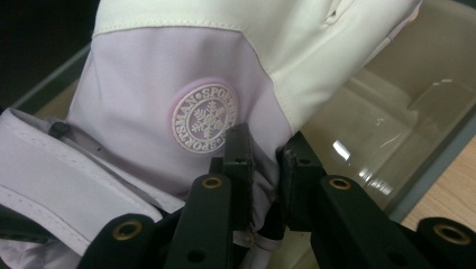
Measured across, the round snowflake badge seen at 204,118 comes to 2 cm.
